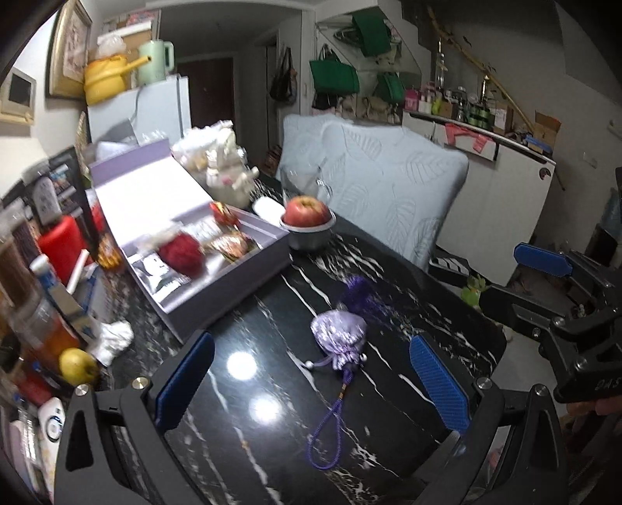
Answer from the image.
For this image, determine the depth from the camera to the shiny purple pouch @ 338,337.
0.249 meters.
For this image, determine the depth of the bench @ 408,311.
0.313 meters.
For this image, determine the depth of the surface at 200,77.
2.555 meters.
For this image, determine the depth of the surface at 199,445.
0.165 meters.
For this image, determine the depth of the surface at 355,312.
0.311 meters.
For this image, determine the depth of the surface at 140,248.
0.343 meters.
